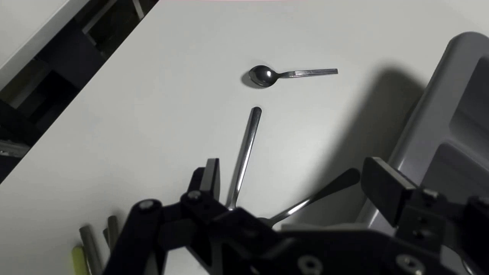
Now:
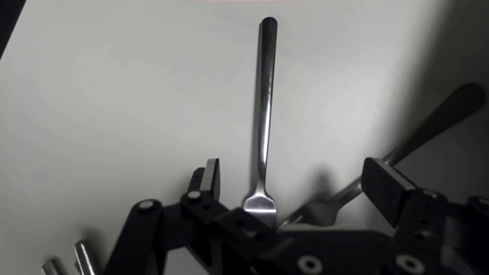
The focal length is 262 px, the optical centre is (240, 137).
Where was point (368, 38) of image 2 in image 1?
[308, 131]
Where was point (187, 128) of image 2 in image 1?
[196, 159]
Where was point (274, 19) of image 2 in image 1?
[260, 108]
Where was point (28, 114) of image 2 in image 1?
[94, 127]
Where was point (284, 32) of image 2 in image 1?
[264, 116]
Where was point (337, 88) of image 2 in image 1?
[286, 154]
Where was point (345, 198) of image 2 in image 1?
[279, 218]
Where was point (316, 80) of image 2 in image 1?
[276, 147]
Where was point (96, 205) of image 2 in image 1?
[126, 195]
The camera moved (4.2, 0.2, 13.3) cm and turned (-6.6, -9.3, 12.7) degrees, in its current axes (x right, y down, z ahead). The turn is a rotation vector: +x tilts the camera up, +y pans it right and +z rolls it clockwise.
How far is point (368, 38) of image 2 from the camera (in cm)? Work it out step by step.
In image 1: (308, 131)
Lens distortion: small
Without the rotation = (308, 131) rotated by (6.6, 9.3, -12.7) degrees = (350, 79)
Disparity in y = 79 - 38 = 41 px
Pixels from centre = 79 - 137 = -58 px
Depth = (focal length × move down - pixels from centre × move ahead) / disparity = (262 × 0.2 - (-58) × 13.3) / 41 = (52.4 - (-771.4)) / 41 = 823.8 / 41 = 20.1 cm
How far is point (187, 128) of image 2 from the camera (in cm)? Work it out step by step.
In image 1: (196, 159)
Lens distortion: small
Without the rotation = (196, 159) rotated by (6.6, 9.3, -12.7) degrees = (241, 133)
Disparity in x = 241 - 187 = 54 px
Pixels from centre = 241 - 240 = 1 px
Depth = (focal length × move right - pixels from centre × move ahead) / disparity = (262 × 4.2 - 1 × 13.3) / 54 = (1100.4 - 13.3) / 54 = 1087.1 / 54 = 20.1 cm
